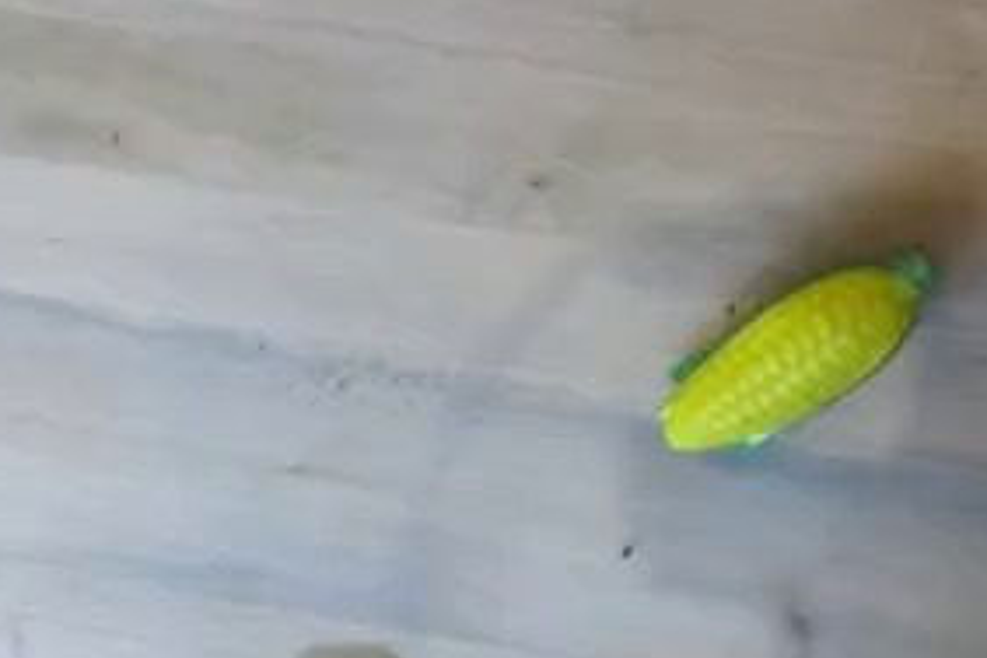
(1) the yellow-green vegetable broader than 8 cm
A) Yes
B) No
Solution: B) No
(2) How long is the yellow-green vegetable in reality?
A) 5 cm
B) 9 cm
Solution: B) 9 cm
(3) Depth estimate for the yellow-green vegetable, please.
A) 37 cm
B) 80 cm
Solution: A) 37 cm
